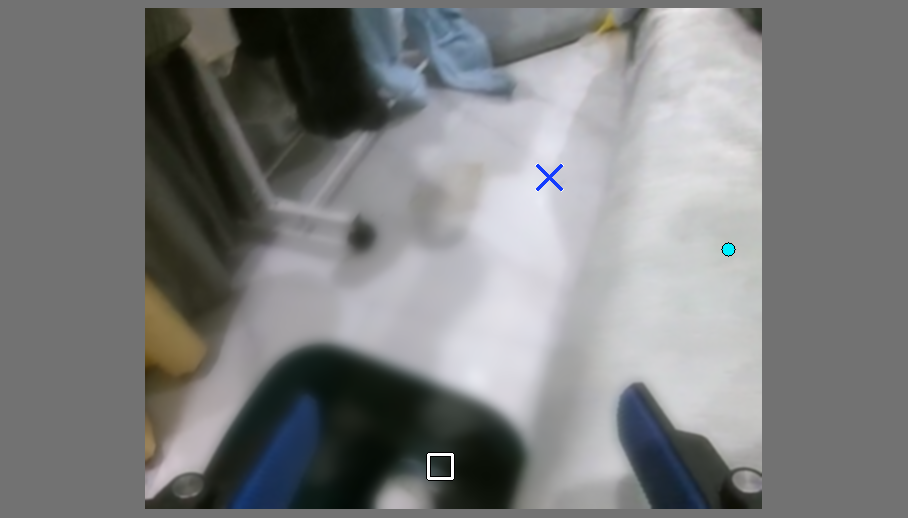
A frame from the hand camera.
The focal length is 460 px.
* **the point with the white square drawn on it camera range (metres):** 0.524
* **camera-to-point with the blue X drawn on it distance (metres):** 0.861
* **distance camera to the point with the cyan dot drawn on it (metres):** 0.182
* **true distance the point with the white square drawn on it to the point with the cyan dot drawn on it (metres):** 0.454
